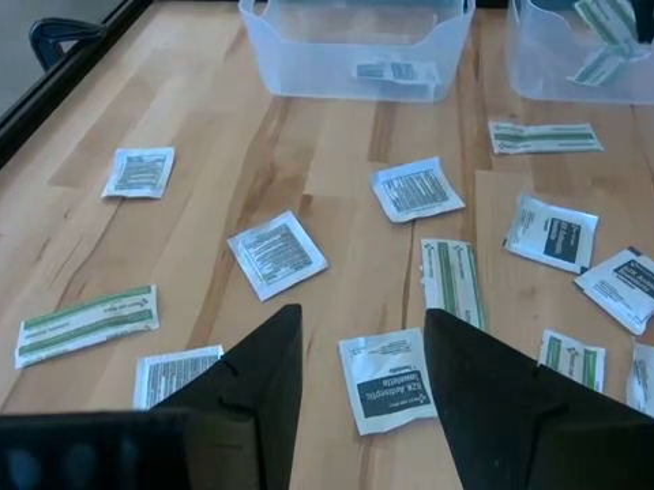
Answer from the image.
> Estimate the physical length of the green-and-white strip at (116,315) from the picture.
88 millimetres
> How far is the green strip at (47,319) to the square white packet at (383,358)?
220 millimetres
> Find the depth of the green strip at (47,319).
288 millimetres
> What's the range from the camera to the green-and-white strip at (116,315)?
286 millimetres
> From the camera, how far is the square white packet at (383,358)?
257 millimetres
